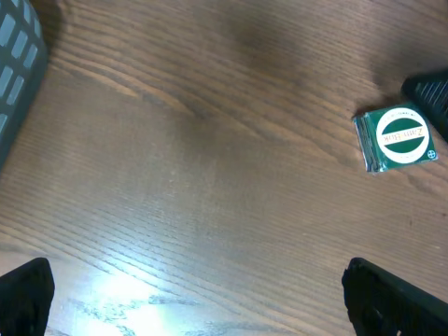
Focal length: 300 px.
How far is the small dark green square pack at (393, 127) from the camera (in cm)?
30.0
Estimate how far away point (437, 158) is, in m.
0.302
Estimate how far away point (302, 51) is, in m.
0.333
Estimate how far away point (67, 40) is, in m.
0.326
